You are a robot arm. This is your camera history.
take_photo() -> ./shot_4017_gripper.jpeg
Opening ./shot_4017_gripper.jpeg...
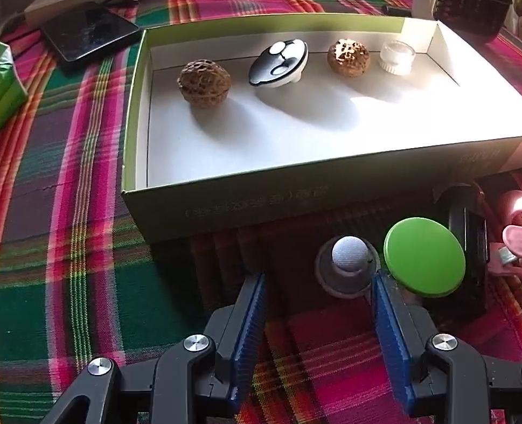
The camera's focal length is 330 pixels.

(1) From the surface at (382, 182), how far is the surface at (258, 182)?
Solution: 60 millimetres.
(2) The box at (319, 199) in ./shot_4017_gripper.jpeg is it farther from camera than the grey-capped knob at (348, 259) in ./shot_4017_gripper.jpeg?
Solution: Yes.
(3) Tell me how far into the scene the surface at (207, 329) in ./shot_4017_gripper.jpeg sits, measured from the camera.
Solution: 90 millimetres.
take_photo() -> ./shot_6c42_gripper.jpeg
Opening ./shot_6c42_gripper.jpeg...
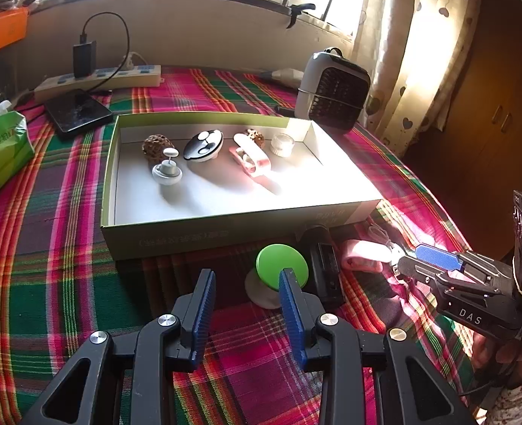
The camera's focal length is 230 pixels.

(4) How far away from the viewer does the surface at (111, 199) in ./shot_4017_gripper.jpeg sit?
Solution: 157 millimetres.
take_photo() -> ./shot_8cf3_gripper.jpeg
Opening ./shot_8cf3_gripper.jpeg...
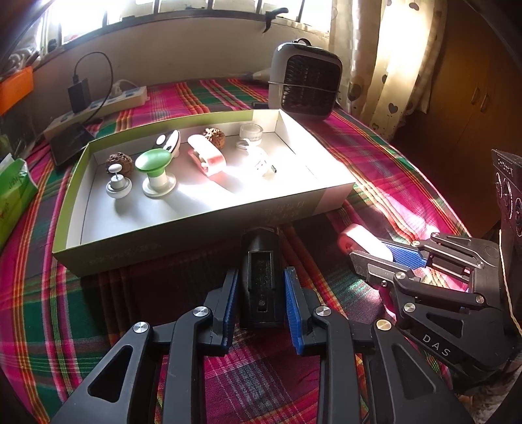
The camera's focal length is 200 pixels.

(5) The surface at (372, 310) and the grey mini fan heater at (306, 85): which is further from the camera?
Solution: The grey mini fan heater at (306, 85).
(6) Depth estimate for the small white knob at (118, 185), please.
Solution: 141 millimetres.
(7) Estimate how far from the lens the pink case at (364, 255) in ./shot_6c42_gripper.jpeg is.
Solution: 175 millimetres.
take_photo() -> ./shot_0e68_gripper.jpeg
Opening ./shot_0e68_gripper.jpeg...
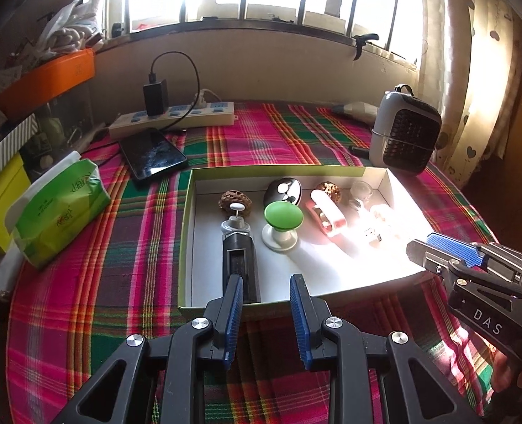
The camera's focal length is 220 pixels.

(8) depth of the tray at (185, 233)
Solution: 168 millimetres.
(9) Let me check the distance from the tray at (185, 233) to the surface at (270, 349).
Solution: 110 millimetres.
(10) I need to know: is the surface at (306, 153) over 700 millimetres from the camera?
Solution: No.
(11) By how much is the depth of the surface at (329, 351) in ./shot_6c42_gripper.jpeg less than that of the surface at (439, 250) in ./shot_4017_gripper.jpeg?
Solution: 44 millimetres.
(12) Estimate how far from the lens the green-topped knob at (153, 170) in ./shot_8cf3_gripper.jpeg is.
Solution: 139 millimetres.
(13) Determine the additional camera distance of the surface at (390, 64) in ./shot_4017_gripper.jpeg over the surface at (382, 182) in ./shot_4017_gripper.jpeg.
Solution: 74 millimetres.
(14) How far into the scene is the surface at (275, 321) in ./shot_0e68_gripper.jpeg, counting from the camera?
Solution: 148 millimetres.
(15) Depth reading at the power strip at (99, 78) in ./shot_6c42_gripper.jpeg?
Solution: 279 millimetres.
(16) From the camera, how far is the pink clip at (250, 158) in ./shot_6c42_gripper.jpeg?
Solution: 227 millimetres.
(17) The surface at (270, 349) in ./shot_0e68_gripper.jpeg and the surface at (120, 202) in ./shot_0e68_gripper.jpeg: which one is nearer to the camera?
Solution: The surface at (270, 349) in ./shot_0e68_gripper.jpeg.
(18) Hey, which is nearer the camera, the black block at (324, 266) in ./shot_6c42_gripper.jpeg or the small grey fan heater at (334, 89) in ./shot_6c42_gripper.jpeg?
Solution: The black block.
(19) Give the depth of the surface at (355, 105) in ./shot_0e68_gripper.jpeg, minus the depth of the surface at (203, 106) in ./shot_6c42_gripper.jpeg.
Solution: 142 millimetres.
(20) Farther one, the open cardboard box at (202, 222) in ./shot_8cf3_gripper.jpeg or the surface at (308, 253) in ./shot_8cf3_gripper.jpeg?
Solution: The surface at (308, 253) in ./shot_8cf3_gripper.jpeg.
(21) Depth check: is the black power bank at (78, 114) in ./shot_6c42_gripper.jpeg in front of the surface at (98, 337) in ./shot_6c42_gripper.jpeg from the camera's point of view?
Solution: No.
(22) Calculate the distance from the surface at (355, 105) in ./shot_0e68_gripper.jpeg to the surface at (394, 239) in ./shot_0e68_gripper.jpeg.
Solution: 392 millimetres.
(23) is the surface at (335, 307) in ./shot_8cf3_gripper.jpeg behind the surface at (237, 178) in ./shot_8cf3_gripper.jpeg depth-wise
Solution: No.
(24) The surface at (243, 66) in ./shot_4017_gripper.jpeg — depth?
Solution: 220 millimetres.
